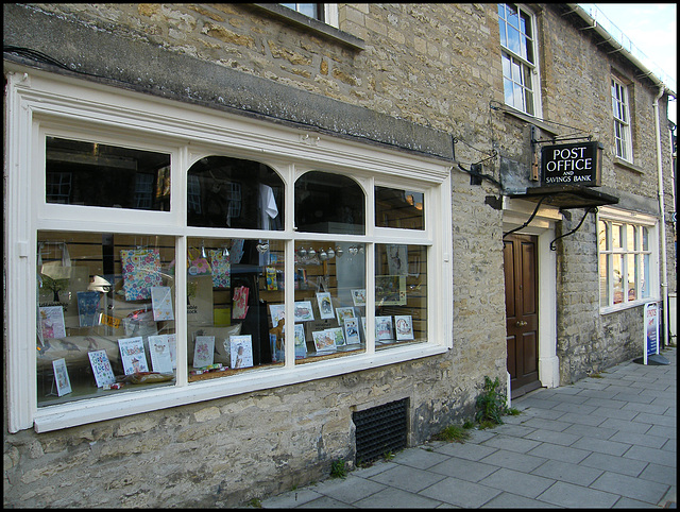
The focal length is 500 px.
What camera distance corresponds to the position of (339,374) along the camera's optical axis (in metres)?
4.51

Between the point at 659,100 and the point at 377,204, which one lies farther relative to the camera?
the point at 659,100

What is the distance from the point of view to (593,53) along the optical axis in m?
9.48

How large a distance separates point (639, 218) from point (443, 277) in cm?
775

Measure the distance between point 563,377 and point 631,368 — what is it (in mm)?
2485

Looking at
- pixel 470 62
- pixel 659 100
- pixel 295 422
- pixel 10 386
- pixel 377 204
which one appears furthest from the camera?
pixel 659 100

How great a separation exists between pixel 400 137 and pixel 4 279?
3.68 meters

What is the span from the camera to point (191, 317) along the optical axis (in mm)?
3965

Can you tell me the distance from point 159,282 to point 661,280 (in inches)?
488

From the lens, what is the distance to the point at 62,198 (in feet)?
10.6

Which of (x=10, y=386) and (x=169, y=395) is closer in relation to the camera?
(x=10, y=386)

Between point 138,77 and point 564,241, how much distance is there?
703 centimetres

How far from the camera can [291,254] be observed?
173 inches

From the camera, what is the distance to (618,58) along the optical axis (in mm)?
10336

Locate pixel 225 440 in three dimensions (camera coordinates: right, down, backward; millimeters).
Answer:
(-848, 1369, -3730)

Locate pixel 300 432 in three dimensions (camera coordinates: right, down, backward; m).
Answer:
(-0.33, 1.48, -4.21)

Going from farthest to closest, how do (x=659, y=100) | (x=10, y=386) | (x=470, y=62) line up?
(x=659, y=100), (x=470, y=62), (x=10, y=386)

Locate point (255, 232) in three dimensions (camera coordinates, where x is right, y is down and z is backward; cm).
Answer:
(-70, -20, -417)

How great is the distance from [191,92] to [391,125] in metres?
2.16

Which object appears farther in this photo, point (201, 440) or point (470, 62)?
point (470, 62)

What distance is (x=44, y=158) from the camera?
10.3ft

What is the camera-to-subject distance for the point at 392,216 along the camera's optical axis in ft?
17.4

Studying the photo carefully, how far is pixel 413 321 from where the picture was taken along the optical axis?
5664mm
